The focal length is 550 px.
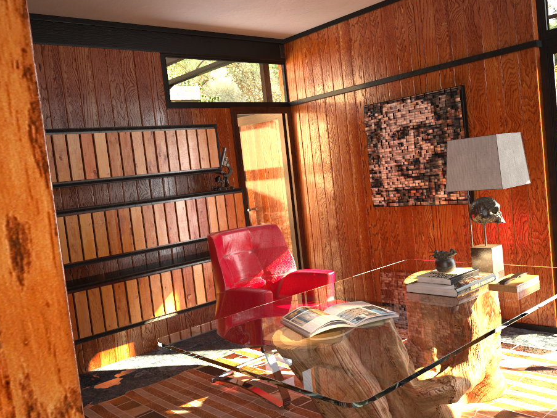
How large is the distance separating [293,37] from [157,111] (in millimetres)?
1622

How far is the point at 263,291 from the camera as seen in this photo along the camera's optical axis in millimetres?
3001

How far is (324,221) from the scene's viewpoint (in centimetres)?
526

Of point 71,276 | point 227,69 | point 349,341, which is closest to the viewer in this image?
point 349,341

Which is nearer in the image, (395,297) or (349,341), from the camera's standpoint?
(349,341)

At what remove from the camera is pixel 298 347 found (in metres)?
2.06

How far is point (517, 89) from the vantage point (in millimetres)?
3750

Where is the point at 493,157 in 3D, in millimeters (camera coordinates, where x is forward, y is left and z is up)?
(2760, -1076, 258)

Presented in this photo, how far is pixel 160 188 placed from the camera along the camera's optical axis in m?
4.42

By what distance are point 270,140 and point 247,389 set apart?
2935 mm

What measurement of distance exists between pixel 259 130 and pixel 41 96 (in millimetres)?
2330

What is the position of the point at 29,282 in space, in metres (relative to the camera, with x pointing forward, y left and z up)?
(0.47, 0.21, -0.06)

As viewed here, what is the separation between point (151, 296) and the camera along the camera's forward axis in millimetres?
4014

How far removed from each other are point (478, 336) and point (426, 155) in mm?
2509

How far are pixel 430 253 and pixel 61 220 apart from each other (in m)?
2.80

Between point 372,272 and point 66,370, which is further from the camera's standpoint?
point 372,272

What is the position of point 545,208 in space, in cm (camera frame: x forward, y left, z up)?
(371, -180, 0)

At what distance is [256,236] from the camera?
12.1 ft

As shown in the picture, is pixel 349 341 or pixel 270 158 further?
pixel 270 158

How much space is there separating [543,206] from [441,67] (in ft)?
4.12

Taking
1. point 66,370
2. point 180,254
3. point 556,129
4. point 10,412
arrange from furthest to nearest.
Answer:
1. point 180,254
2. point 556,129
3. point 66,370
4. point 10,412

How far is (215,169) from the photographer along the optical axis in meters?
4.44

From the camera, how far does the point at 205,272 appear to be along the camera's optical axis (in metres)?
4.31
